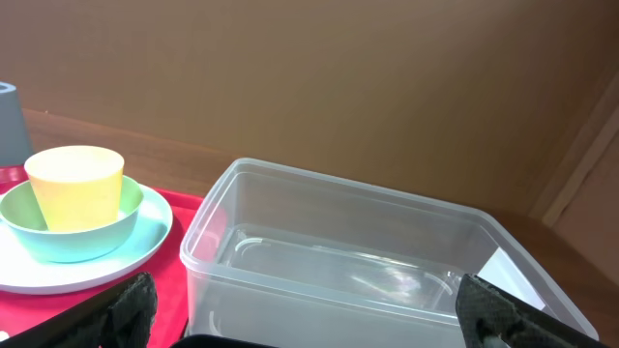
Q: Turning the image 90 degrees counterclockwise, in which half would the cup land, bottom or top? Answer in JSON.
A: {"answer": "bottom"}
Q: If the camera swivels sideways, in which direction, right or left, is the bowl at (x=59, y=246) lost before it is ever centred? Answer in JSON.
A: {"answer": "right"}
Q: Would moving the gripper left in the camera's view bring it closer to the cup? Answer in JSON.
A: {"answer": "yes"}
